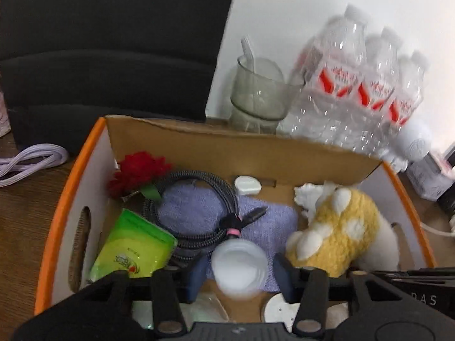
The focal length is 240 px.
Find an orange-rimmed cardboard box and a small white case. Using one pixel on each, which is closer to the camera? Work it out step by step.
Orange-rimmed cardboard box: pixel (67, 190), depth ~ 13.3 cm
Small white case: pixel (248, 184), depth ~ 25.9 cm
Compare the depths: 13.3 < 25.9
Closer to the camera: orange-rimmed cardboard box
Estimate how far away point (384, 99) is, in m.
0.267
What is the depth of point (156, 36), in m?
0.154
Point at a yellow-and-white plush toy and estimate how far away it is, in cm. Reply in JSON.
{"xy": [333, 228], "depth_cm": 19.2}
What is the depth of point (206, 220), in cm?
21.7
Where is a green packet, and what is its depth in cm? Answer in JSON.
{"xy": [132, 246], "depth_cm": 16.2}
